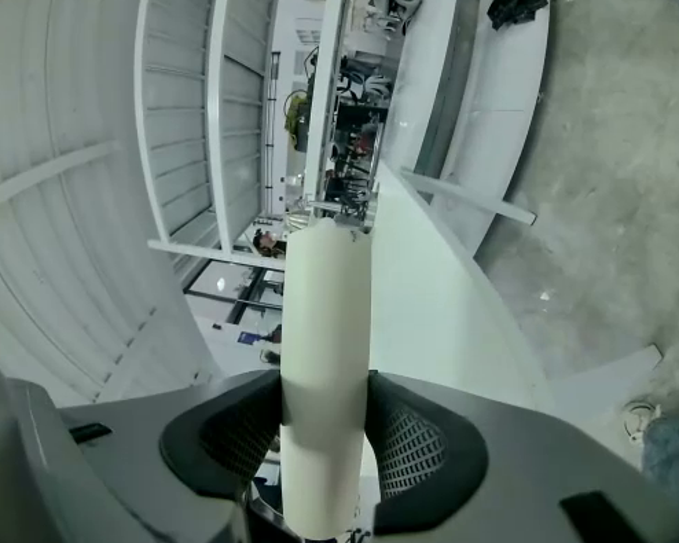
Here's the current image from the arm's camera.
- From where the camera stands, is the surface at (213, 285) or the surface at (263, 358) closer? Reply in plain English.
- For the surface at (213, 285) versus the surface at (263, 358), closer to the camera is the surface at (263, 358).
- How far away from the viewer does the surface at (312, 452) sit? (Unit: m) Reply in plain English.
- The estimated depth of the surface at (312, 452) from the camera is 0.09 meters.
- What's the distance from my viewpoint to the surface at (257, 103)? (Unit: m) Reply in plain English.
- Looking through the camera, the surface at (257, 103) is about 0.94 meters away.
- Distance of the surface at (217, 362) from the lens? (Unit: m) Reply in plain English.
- The surface at (217, 362) has a depth from the camera of 3.34 meters.
